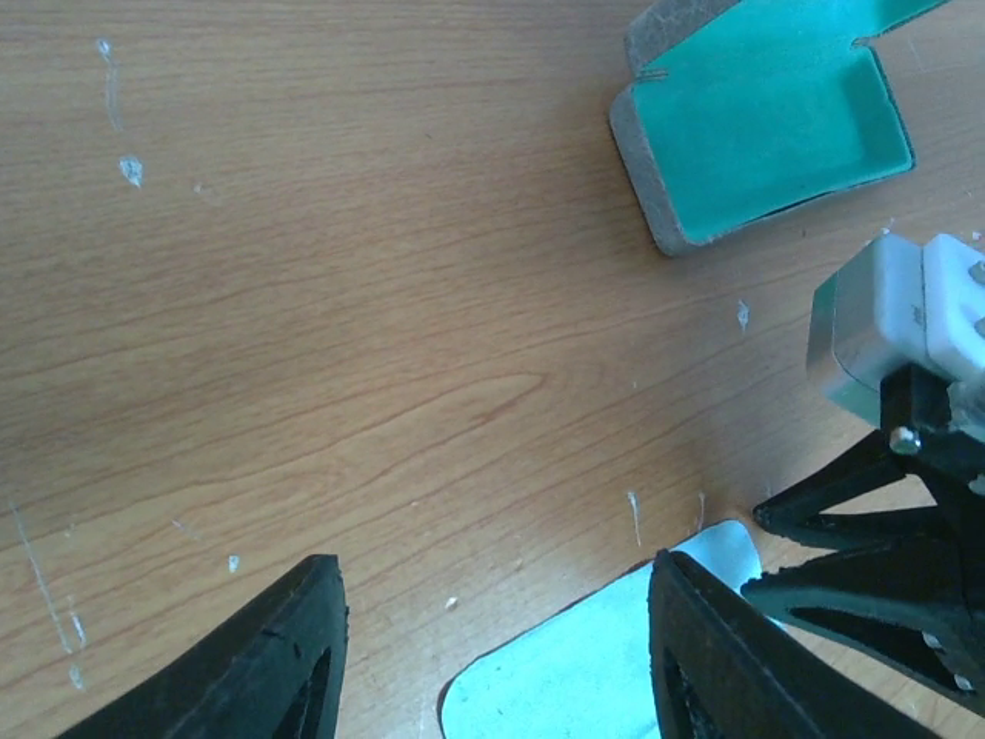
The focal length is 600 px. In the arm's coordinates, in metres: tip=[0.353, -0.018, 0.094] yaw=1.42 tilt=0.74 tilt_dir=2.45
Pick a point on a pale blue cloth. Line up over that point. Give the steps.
Pale blue cloth: pixel (573, 678)
Going straight down, the gripper lands at: (370, 545)
Error right in the picture ~ 0.066 m
Error up in the picture ~ -0.045 m
Picture right, in the arm's axes = (cos(yaw), sin(yaw)) = (cos(1.42), sin(1.42)) = (0.150, 0.989)
Picture up, in the arm's axes = (-sin(yaw), cos(yaw)) = (-0.989, 0.150)
Move = error right * picture right + error up * picture up = 0.066 * (0.150, 0.989) + (-0.045) * (-0.989, 0.150) = (0.054, 0.059) m
Target = tip + move = (0.353, -0.018) + (0.054, 0.059) = (0.407, 0.041) m
Length of the move = sqrt(0.054**2 + 0.059**2) = 0.080 m
Lined up before the move (within 0.02 m)? 0.080 >= 0.02, so no
